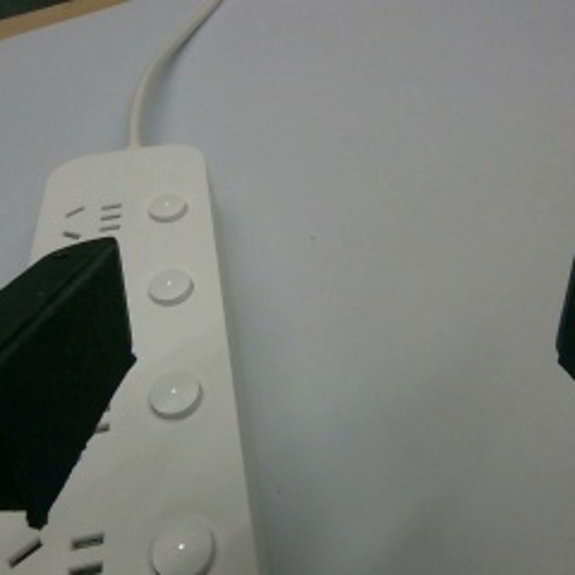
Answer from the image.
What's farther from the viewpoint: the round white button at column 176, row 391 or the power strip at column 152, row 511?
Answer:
The round white button is the more distant one.
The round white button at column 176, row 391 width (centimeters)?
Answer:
Roughly 1.4 cm.
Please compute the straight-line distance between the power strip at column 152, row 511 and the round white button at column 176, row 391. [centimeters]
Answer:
Close to 3.3 cm.
